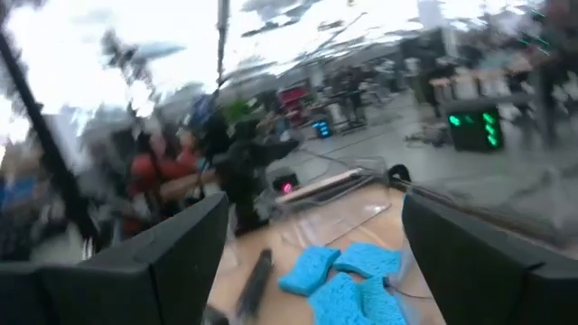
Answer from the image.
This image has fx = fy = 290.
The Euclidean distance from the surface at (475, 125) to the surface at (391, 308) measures 10.5 ft.
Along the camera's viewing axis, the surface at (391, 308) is 1.1 ft out.
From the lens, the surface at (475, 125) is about 9.7 ft away.
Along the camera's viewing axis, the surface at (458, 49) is 10.3 ft out.
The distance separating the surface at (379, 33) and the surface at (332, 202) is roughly 13.0 ft.
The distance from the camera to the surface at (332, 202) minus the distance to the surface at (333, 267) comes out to 0.7 ft.
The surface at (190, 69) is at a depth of 10.5 ft.
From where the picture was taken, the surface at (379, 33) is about 13.1 ft away.
